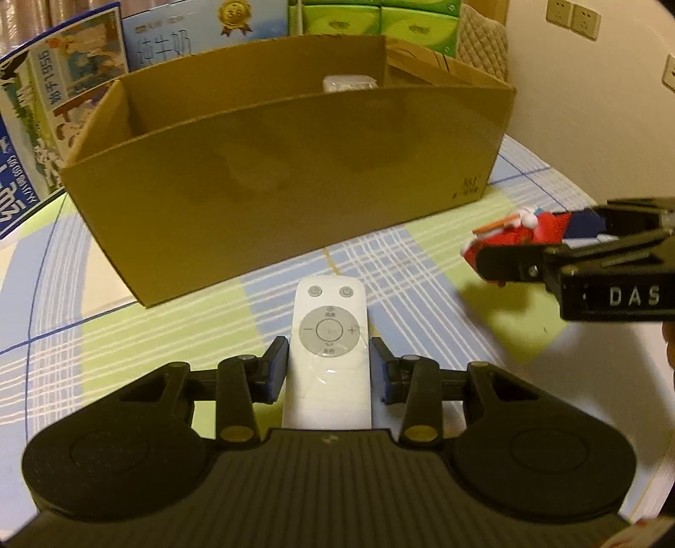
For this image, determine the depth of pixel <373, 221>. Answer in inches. 9.9
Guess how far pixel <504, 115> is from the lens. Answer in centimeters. 21.5
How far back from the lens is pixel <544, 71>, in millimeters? 608
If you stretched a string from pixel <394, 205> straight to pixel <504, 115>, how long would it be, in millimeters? 130
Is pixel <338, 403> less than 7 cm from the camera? No.
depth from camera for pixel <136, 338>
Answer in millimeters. 194
